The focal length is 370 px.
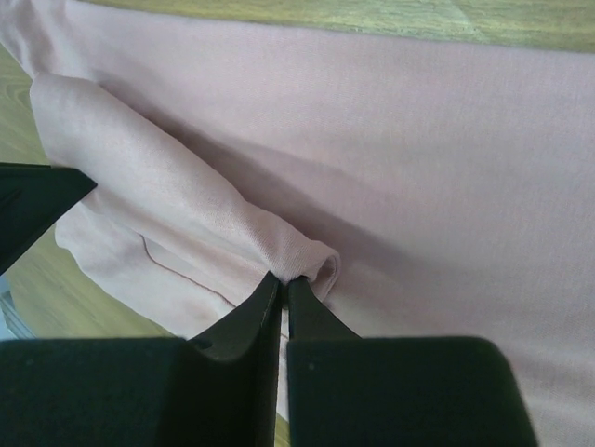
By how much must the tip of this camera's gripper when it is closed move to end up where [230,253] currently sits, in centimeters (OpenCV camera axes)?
(-2.9, -0.6, 3.3)

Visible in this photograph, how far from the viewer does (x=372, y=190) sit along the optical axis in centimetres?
15.0

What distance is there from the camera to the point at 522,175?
118 mm

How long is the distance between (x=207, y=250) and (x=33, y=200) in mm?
99

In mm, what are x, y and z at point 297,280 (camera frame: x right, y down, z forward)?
(0, 19, 127)

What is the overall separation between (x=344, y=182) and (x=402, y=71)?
4.8cm

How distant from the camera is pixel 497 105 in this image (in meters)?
0.12

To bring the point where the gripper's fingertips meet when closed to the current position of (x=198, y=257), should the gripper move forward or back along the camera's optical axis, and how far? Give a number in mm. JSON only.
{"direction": "forward", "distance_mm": 49}

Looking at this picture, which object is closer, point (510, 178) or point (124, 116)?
point (510, 178)

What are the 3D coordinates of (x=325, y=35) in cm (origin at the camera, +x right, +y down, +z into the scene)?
(1.0, -7.3, 14.1)

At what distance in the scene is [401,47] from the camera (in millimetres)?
126

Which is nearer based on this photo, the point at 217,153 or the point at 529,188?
the point at 529,188

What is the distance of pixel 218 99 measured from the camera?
0.18m

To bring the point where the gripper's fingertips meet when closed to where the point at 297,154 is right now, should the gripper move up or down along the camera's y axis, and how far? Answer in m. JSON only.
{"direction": "up", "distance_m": 0.051}

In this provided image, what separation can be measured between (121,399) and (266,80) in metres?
0.15

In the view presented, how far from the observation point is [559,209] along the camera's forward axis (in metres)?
0.11

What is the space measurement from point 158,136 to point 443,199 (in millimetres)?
135

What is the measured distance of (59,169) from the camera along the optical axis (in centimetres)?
20.2

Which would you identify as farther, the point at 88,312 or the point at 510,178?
the point at 88,312

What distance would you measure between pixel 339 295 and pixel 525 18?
12.6cm

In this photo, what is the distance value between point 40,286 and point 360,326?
1.529 feet

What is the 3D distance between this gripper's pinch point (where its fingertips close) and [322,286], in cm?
1.8

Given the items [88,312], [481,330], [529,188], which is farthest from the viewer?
[88,312]

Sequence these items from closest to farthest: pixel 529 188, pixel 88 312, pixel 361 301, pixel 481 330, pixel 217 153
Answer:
1. pixel 529 188
2. pixel 481 330
3. pixel 361 301
4. pixel 217 153
5. pixel 88 312

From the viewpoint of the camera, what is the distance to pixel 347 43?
0.14m

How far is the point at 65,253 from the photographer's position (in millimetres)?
375

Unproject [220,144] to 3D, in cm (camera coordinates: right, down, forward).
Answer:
(-4.0, -4.2, 18.9)
